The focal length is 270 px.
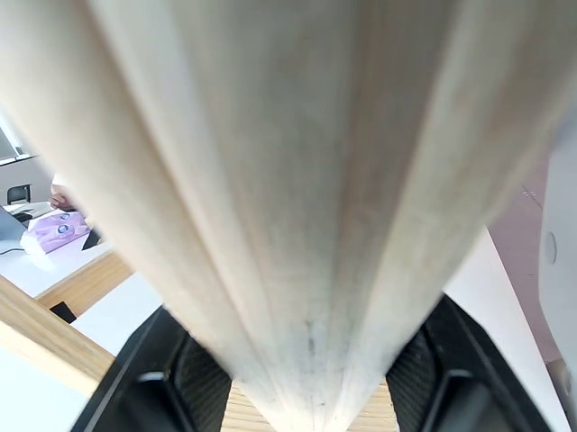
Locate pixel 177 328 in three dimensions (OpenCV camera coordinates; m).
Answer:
(-0.027, 0.021, 0.061)

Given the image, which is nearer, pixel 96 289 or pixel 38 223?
pixel 96 289

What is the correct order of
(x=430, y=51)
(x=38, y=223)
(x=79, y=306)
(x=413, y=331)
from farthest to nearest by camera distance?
1. (x=38, y=223)
2. (x=79, y=306)
3. (x=413, y=331)
4. (x=430, y=51)

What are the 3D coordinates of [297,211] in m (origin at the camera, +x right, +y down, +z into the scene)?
(0.000, -0.003, 0.043)

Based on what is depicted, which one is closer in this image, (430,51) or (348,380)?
(430,51)

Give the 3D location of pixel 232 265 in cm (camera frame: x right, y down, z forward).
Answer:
(-1.2, 0.6, 5.0)

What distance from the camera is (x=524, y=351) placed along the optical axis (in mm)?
225

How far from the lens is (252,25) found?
0.03m

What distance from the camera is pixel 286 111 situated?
0.120 feet

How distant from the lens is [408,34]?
3.4cm

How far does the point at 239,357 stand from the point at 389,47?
0.214ft

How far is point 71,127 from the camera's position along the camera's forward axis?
0.126 feet

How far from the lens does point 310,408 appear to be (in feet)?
0.26

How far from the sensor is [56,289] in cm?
16.6

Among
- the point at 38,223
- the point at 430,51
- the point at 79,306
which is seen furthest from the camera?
the point at 38,223

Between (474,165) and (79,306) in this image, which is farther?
(79,306)

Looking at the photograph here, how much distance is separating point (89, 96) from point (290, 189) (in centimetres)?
3.0

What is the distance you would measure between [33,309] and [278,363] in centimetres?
15.6

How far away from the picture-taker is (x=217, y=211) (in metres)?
0.04

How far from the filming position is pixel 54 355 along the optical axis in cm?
15.0

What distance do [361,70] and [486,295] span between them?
12.67 inches

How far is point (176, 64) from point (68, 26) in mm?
15
